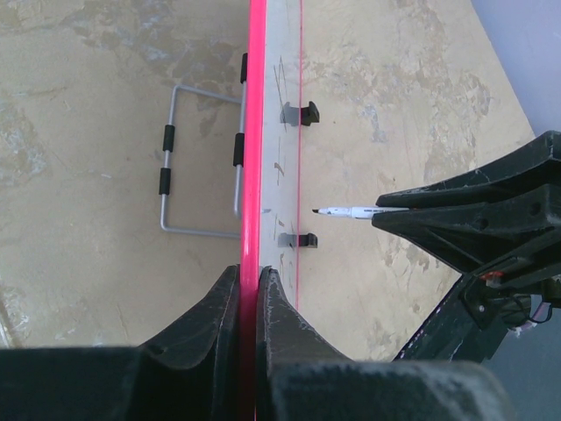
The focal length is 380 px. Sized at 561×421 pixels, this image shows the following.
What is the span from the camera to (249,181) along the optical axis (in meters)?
0.127

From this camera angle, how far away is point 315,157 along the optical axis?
468 millimetres

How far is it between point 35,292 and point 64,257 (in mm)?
36

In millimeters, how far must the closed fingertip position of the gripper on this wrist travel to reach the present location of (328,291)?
321

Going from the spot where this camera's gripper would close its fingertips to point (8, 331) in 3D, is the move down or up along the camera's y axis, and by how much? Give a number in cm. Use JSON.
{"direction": "down", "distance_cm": 7.3}

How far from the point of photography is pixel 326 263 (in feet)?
1.501

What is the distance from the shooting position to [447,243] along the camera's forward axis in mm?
261

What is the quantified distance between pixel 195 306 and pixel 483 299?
1.907 ft

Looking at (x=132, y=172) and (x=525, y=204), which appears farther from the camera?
(x=132, y=172)

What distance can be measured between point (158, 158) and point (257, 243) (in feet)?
0.928

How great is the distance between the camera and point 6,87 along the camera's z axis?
0.320 m

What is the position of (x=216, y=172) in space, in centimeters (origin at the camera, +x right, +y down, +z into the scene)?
(-6.9, -4.1, 40.4)

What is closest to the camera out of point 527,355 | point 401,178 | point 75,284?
point 75,284

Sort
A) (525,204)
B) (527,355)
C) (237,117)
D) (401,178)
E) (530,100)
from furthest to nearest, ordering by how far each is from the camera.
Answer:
(530,100) > (527,355) > (401,178) > (237,117) > (525,204)

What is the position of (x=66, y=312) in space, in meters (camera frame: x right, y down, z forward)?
(-0.187, 0.089, 0.321)

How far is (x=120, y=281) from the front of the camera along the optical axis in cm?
34.5

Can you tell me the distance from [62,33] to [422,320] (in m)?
0.542

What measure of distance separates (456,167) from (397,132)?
12.9 centimetres

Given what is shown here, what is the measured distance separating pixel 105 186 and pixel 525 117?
28.89 inches

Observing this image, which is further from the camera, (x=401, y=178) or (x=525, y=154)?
(x=401, y=178)

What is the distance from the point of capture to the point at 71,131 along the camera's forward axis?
1.117ft

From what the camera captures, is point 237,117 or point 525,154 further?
point 237,117

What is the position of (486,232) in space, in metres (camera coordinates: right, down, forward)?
(0.121, 0.013, 0.224)

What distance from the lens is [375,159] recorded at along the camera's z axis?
1.693ft

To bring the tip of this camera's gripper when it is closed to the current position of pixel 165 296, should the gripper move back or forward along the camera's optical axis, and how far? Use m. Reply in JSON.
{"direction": "forward", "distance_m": 0.214}

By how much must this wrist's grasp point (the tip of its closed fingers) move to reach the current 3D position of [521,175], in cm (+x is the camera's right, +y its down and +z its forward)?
(14.9, -4.5, 6.9)

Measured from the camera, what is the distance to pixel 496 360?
1.885ft
